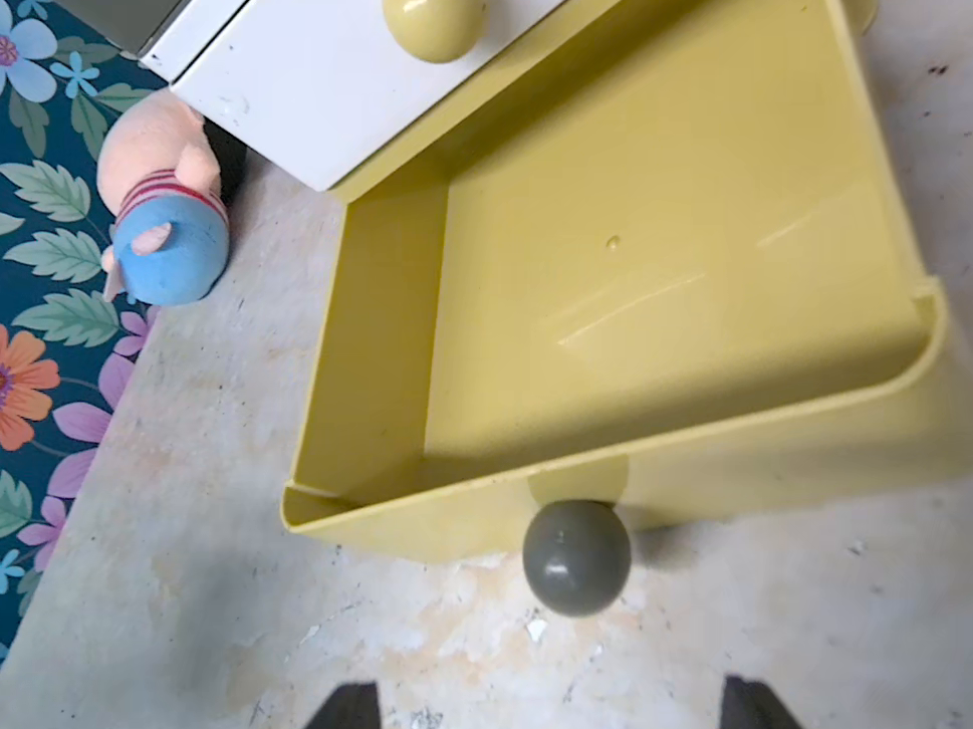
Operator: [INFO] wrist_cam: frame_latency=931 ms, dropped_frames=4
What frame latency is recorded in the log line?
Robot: The recorded frame latency is 931 ms.
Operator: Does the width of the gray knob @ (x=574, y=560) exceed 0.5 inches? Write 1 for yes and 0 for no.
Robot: 1
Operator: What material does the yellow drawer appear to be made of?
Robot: Smooth plastic
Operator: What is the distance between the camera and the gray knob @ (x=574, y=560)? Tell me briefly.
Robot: It's roughly 6.6 inches from the lens.
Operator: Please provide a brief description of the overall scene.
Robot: An open, empty yellow drawer extends from a white unit resting on a worn, pale surface. A pink and blue soft toy lies beside the unit, and a dark floral pattern is visible along the left edge. Dark gripper tips appear at the bottom of the view.
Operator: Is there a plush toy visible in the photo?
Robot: Yes, a pink and blue plush toy is lying near the left side of the photo.
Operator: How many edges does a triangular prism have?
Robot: Nine edges
